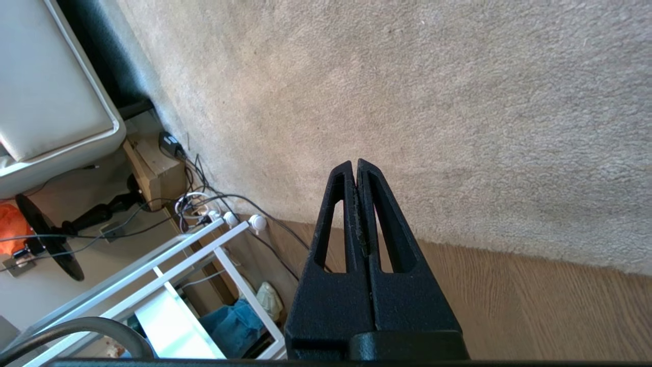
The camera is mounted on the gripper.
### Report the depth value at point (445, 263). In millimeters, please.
503mm

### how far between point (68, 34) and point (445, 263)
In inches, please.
50.2in

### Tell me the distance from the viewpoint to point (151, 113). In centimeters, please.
125.7cm

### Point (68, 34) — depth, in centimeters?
103.0cm

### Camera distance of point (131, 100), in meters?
1.423m

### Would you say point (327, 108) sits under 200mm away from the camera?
No

